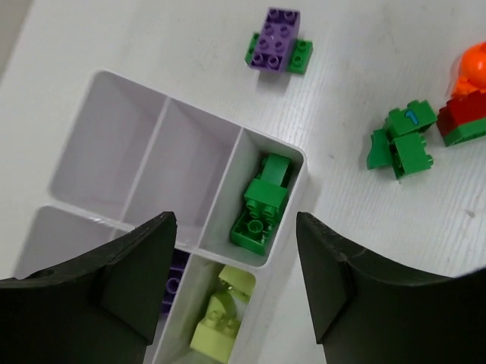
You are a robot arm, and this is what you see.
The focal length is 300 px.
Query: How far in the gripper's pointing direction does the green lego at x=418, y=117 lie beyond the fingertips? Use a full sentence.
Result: Measured along the approach axis, the fingertips are short of the green lego at x=418, y=117 by 11.1 cm.
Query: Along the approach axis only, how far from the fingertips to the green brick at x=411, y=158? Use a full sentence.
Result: The along-axis distance from the fingertips to the green brick at x=411, y=158 works out to 8.4 cm.
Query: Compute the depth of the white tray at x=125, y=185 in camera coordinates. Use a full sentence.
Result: By my estimate, the white tray is 25.5 cm from the camera.
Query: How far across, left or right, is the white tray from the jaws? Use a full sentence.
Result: Measured sideways from the fingers, the position of the white tray is 9.7 cm left.
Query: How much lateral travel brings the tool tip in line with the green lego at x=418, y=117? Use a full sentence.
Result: For the fingers to line up with the green lego at x=418, y=117, the hand should shift 14.6 cm right.
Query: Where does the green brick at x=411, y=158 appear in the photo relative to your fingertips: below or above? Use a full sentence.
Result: The green brick at x=411, y=158 appears above the fingertips in the photo.
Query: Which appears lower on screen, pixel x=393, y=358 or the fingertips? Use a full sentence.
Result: Pixel x=393, y=358 is lower in the image.
